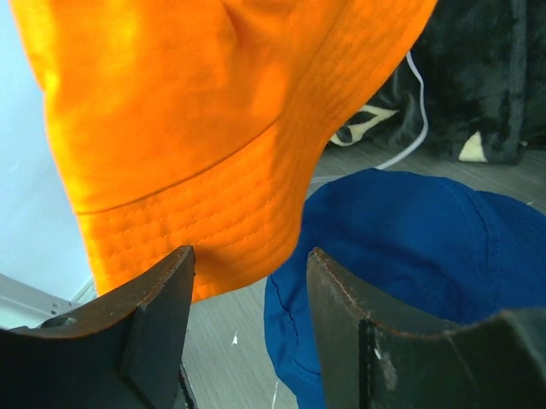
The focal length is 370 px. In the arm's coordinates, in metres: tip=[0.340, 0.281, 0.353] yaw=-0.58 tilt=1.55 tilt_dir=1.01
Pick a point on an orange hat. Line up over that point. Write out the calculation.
Orange hat: at (203, 89)
Where the gripper would land: (253, 257)
Error right in the picture ~ 0.018 m (measured in the arm's xy plane; from this camera angle, the point appears left of the landing spot)
Error up in the picture ~ 0.030 m
Picture right, in the arm's axes = (cos(yaw), sin(yaw)) = (cos(-0.58), sin(-0.58)) = (0.836, -0.548)
Picture up, in the arm's axes = (-sin(yaw), cos(yaw)) = (0.548, 0.836)
Move = error right * picture right + error up * picture up = 0.018 * (0.836, -0.548) + 0.030 * (0.548, 0.836) = (0.031, 0.015) m
Goal = tip + move = (0.340, 0.281) + (0.031, 0.015) = (0.371, 0.296) m
Distance to move = sqrt(0.031**2 + 0.015**2) = 0.034 m
Already lined up (within 0.02 m)? 0.034 >= 0.02, so no
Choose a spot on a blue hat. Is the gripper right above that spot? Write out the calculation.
Blue hat: at (450, 244)
Where the gripper would land: (253, 257)
Error right in the picture ~ 0.070 m
Error up in the picture ~ 0.025 m
Picture right, in the arm's axes = (cos(yaw), sin(yaw)) = (cos(-0.58), sin(-0.58)) = (0.836, -0.548)
Picture up, in the arm's axes = (-sin(yaw), cos(yaw)) = (0.548, 0.836)
Move = error right * picture right + error up * picture up = 0.070 * (0.836, -0.548) + 0.025 * (0.548, 0.836) = (0.072, -0.017) m
Goal = tip + move = (0.340, 0.281) + (0.072, -0.017) = (0.412, 0.264) m
Distance to move = sqrt(0.072**2 + (-0.017)**2) = 0.074 m
Lined up (within 0.02 m)? 0.074 >= 0.02, so no
